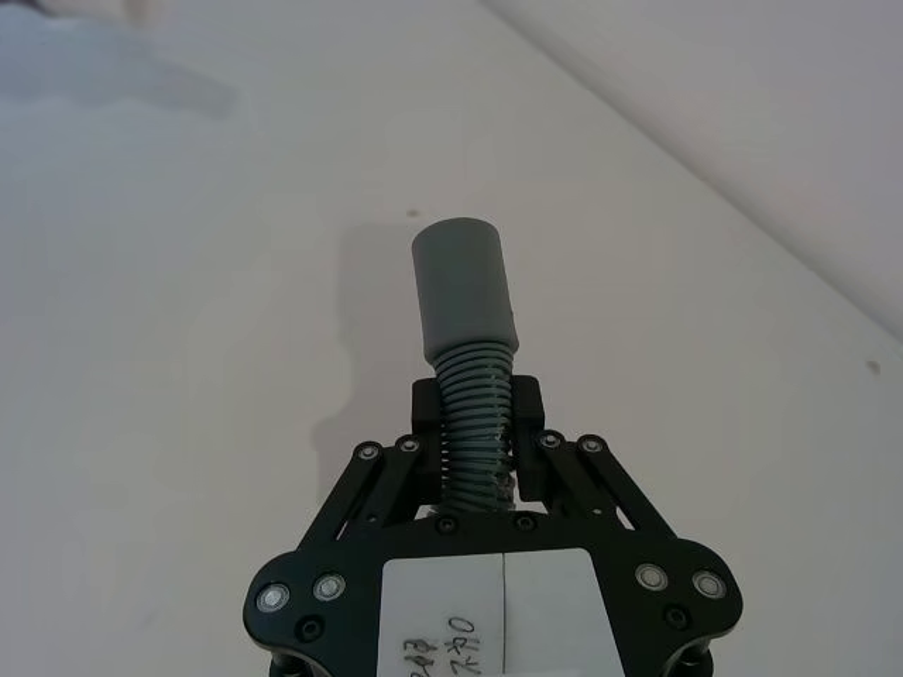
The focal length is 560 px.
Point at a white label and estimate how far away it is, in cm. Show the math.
Location: (501, 610)
Edges: (381, 612), (605, 612)
Apparent size = 605 - 381 = 224 px
Actual size ≈ 4.0 cm
Distance = focal length * actual size / apparent size = 560 * 4.0 / 224 = 10.0 cm
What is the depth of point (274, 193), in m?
0.25
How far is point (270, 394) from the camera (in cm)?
21.7
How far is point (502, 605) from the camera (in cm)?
9.8
